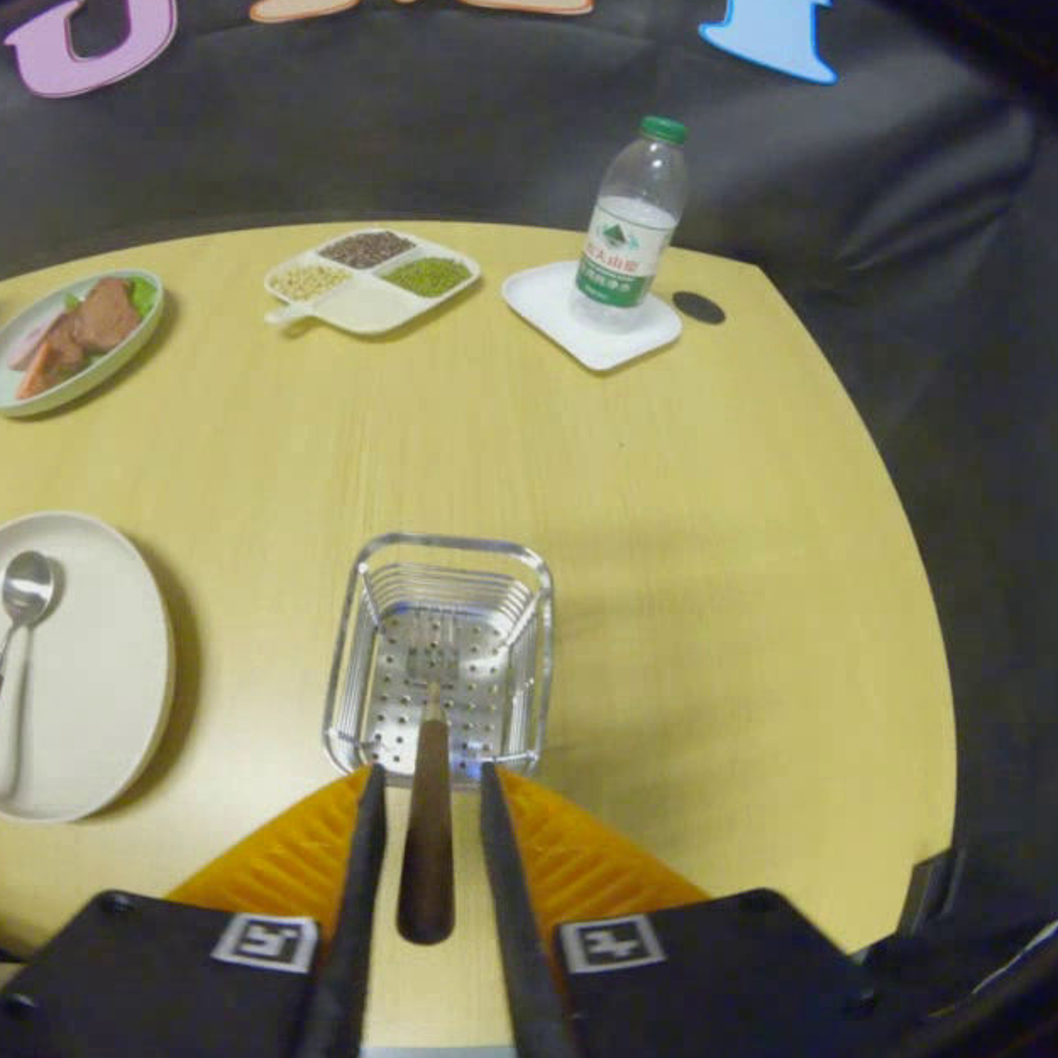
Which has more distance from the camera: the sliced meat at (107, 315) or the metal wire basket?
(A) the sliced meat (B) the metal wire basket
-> A
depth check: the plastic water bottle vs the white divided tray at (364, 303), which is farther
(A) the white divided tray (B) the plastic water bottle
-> A
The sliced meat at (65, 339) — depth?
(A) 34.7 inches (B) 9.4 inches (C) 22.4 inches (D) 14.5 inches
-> D
